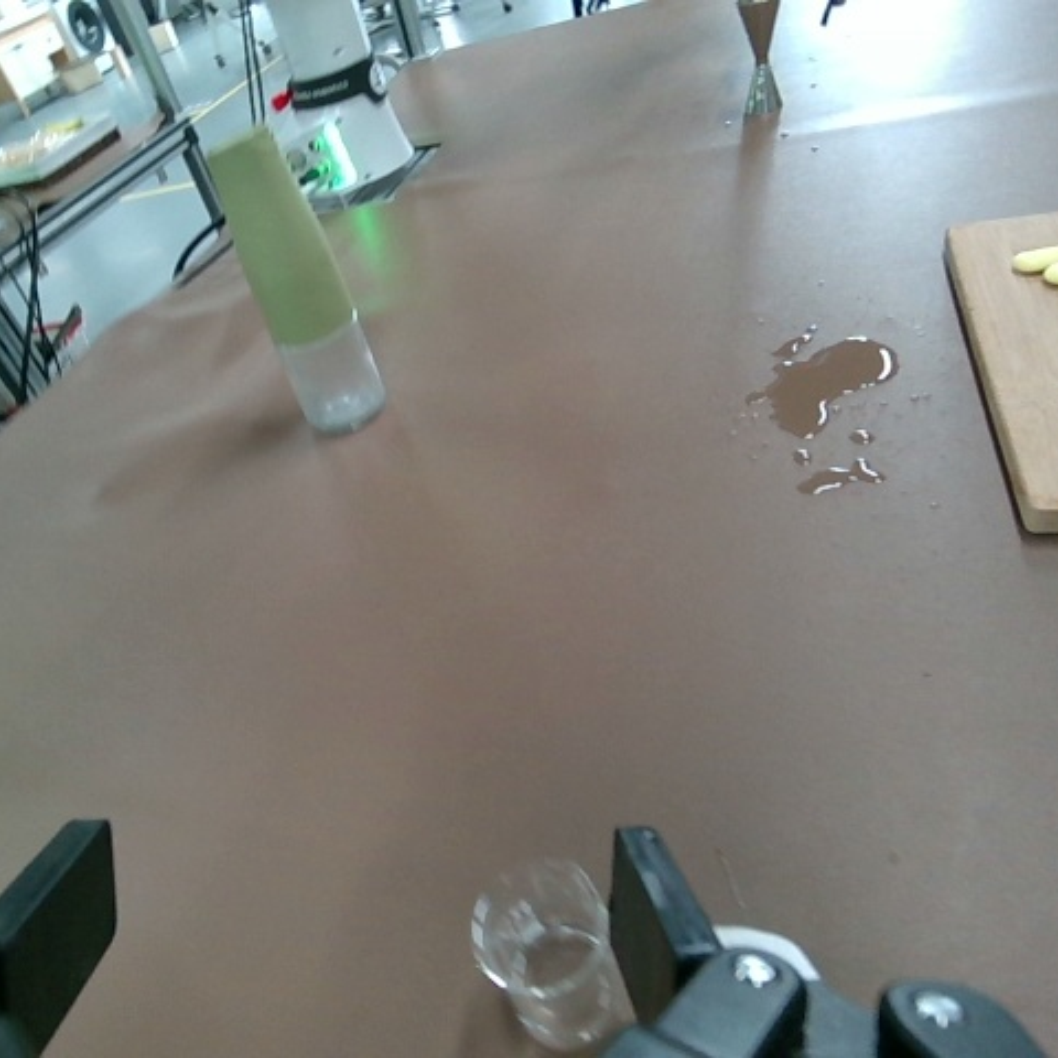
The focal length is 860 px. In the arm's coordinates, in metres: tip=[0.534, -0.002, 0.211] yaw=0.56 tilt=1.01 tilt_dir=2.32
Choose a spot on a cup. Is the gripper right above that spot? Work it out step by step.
Cup: at (541, 942)
Going straight down, the gripper lands: below the image
Offset right in the image ~ -0.004 m
Offset up in the image ~ 0.072 m
Image right, in the arm's axes = (cos(yaw), sin(yaw)) = (cos(0.56), sin(0.56)) = (0.847, 0.531)
Image up, in the arm's axes = (-sin(yaw), cos(yaw)) = (-0.531, 0.847)
Move = offset right * image right + offset up * image up = -0.004 * (0.847, 0.531) + 0.072 * (-0.531, 0.847) = (-0.042, 0.059) m
Target = tip + move = (0.534, -0.002) + (-0.042, 0.059) = (0.492, 0.057) m
Distance to move = sqrt((-0.042)**2 + 0.059**2) = 0.072 m
Lined up (within 0.02 m)? 0.072 >= 0.02, so no
